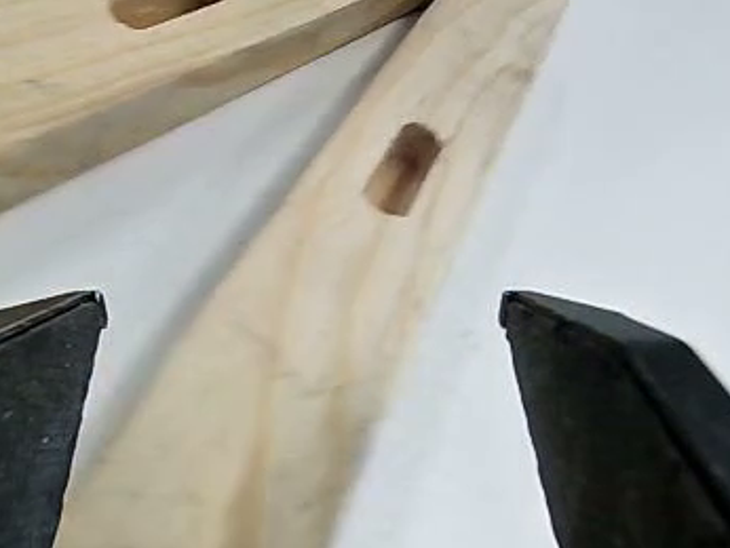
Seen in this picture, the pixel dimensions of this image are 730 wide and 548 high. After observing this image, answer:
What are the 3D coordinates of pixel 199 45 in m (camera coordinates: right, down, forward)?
(-0.039, -0.054, 0.149)

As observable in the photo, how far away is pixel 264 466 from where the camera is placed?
10.2cm

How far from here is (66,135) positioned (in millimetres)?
127

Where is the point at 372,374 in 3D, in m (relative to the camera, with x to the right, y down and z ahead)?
(0.001, 0.019, 0.119)

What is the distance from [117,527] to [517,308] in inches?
2.61

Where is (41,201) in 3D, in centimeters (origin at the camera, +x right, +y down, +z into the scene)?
(-7.0, -1.6, 13.3)

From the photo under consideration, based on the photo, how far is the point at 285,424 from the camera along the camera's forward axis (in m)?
0.107

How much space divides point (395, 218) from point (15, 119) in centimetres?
8.1

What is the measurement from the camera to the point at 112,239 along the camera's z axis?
0.437ft

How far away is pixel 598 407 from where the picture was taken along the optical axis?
0.073 metres

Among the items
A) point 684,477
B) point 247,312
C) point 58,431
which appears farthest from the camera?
point 247,312

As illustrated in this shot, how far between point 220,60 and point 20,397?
104 millimetres

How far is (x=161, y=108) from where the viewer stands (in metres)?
0.147

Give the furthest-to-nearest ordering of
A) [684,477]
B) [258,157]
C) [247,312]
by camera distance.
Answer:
1. [258,157]
2. [247,312]
3. [684,477]

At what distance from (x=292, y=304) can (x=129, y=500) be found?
0.045 metres

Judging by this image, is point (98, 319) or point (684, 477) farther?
point (98, 319)

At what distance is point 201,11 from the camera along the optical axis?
155 millimetres

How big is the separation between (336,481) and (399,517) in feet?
0.072

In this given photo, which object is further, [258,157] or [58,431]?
[258,157]

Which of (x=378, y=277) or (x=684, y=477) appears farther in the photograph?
(x=378, y=277)

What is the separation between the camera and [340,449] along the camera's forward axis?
10.9cm

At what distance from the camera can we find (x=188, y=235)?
0.141 metres
